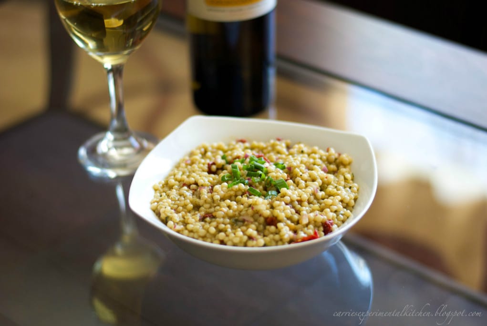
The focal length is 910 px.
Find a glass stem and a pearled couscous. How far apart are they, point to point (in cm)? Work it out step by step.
Glass stem: at (117, 102), depth ~ 80.3 cm
Pearled couscous: at (257, 193), depth ~ 66.8 cm
Difference in the image plane ~ 14.2 cm
Depth difference = 80.3 - 66.8 = 13.5 cm
Total distance = sqrt(difference in the image plane**2 + depth difference**2) = sqrt(14.2**2 + 13.5**2) = 19.6 cm
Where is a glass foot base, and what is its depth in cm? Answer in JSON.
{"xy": [115, 154], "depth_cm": 80.8}
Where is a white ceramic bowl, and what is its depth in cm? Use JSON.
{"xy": [257, 133], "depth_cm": 76.2}
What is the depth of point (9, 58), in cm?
106.1
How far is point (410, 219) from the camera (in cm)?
76.4
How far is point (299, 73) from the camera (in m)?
0.903
